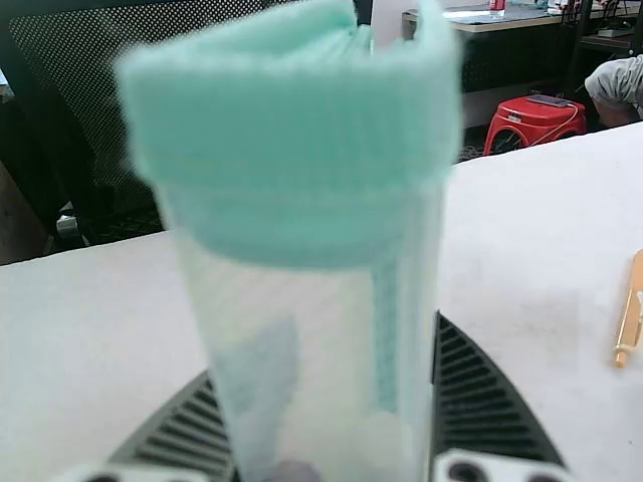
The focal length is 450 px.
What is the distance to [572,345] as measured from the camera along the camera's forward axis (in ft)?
0.88

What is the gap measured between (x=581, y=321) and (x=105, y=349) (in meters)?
0.32

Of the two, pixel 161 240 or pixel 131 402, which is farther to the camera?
pixel 161 240

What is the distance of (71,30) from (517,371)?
613 mm

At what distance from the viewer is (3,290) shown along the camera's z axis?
0.43 m

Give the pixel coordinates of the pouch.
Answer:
[300, 201]

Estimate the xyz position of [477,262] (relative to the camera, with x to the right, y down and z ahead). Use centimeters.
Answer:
(11.8, 1.5, 34.8)

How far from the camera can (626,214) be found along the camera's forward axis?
0.37 metres

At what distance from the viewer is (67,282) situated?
1.377 feet

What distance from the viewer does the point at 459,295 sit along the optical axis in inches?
12.60

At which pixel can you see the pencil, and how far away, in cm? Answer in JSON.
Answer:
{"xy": [629, 316], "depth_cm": 27.8}

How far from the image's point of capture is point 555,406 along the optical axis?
239 millimetres

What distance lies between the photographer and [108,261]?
43.9 cm

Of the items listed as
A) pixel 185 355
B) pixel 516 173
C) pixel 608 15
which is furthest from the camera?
pixel 608 15

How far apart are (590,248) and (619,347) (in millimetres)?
103

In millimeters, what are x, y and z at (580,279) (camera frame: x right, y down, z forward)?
(177, 25, 314)

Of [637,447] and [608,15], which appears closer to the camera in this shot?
[637,447]

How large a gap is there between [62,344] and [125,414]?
4.07 inches

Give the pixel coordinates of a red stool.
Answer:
[539, 115]

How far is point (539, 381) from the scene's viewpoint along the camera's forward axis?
0.25 metres
